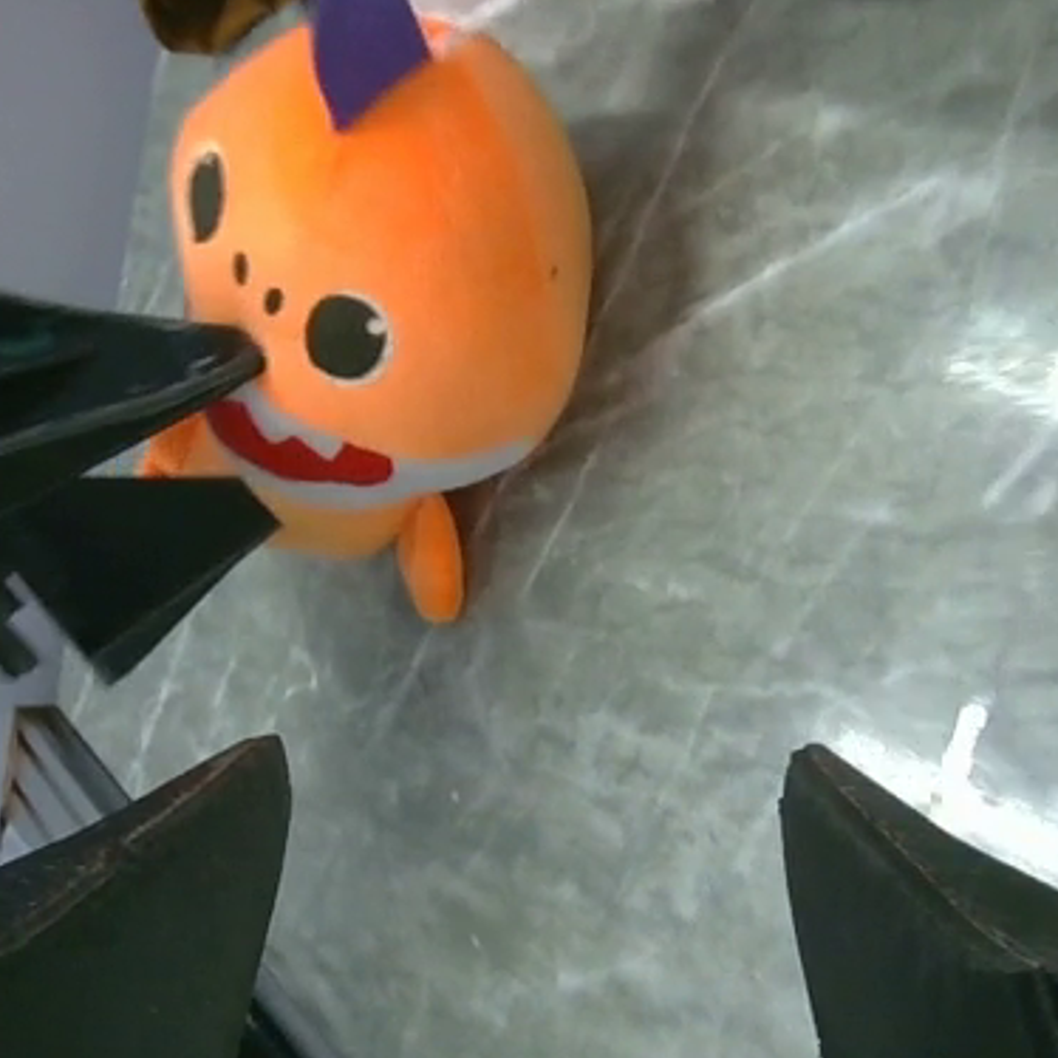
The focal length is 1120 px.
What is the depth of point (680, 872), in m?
0.279
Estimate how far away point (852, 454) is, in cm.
24.6
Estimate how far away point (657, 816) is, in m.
0.285
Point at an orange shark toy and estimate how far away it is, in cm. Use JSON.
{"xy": [380, 199], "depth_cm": 24.5}
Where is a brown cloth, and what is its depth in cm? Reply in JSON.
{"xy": [202, 4], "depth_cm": 46.2}
